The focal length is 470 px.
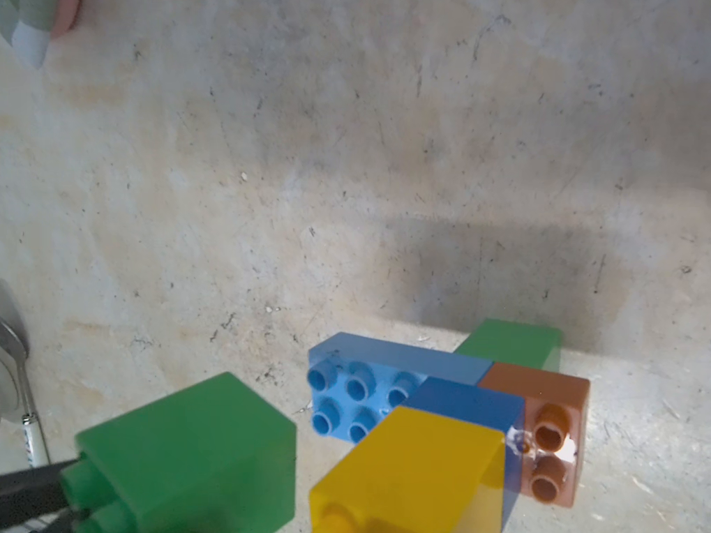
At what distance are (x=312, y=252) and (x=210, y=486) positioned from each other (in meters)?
0.150

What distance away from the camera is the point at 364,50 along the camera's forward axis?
0.202 meters

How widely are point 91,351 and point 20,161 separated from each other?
0.427 ft

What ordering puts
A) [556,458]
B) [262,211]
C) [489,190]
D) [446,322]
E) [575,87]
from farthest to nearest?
[262,211]
[446,322]
[489,190]
[575,87]
[556,458]

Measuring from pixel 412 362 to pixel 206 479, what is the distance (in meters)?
0.073

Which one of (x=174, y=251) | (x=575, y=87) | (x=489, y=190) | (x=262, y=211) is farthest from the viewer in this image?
(x=174, y=251)

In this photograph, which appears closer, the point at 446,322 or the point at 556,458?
the point at 556,458

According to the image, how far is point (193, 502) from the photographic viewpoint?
0.100 metres

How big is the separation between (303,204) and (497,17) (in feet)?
0.390

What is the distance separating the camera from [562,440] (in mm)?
123

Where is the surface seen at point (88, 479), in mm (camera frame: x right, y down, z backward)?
(-55, 42, -110)

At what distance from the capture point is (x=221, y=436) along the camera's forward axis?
0.109 m

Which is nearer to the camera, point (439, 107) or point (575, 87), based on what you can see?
point (575, 87)

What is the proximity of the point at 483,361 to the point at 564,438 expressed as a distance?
36 mm

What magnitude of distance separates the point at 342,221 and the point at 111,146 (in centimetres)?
16.7

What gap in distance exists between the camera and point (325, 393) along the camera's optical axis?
0.172 meters

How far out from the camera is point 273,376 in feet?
0.915

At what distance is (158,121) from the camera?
0.938 ft

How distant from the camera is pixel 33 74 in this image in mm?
342

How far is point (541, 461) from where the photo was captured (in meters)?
0.129

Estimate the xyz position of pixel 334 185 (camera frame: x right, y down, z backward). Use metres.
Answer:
(-0.007, -0.034, -0.226)

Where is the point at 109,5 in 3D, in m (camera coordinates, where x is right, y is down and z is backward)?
(-0.125, -0.127, -0.286)

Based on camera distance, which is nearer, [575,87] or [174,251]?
[575,87]
